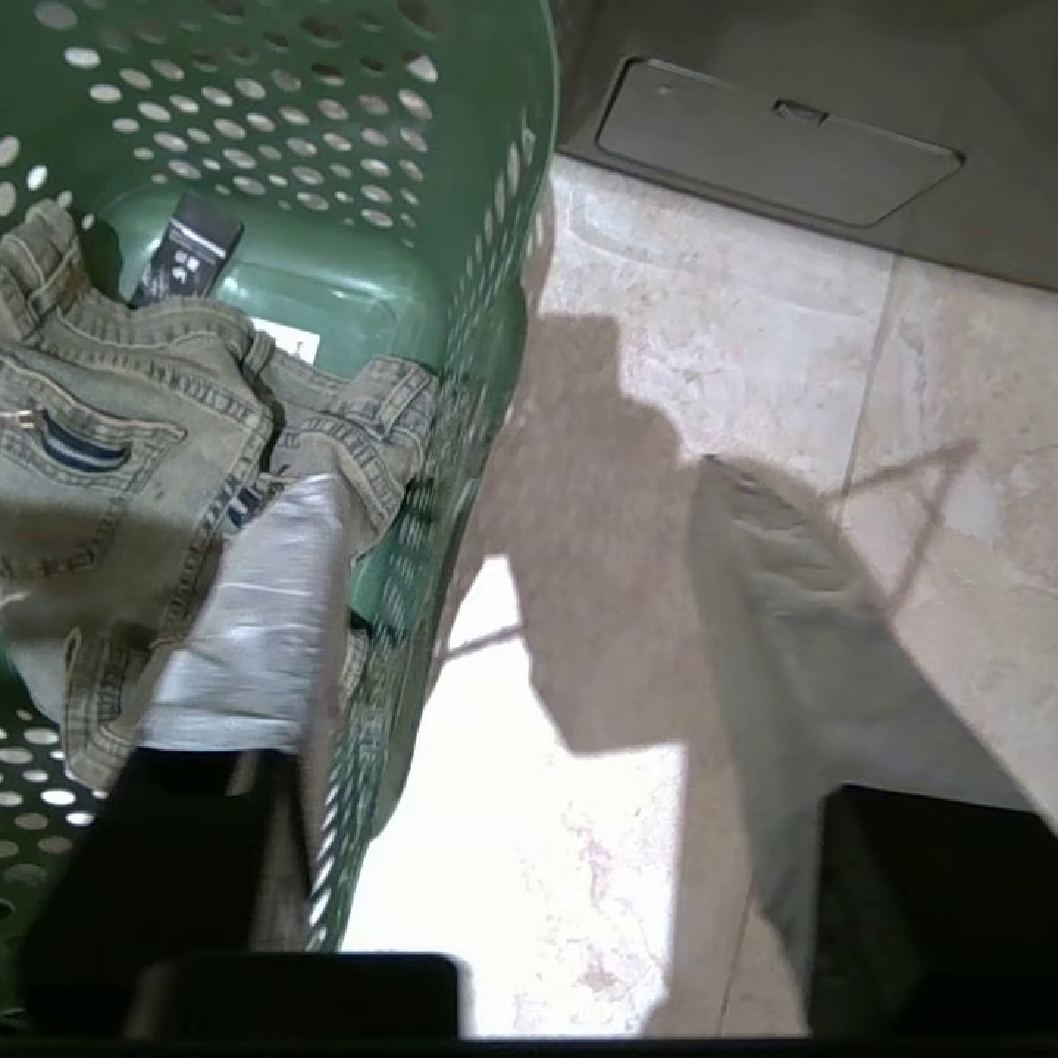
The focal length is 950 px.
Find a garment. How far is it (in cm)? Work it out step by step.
Pixel: (146, 420)
Opposite edges: (42, 709), (221, 305)
Span in the image = √((221 − 42)² + (709 − 305)²) = 442 px
Physical span ≈ 25.3 cm
Depth = focal length × physical span / span in the image = 950 × 25.3 / 442 = 54.4 cm
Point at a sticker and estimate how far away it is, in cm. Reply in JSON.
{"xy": [296, 340], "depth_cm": 57.4}
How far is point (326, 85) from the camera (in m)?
0.405
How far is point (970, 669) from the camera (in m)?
0.585
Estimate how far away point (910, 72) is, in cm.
39.6
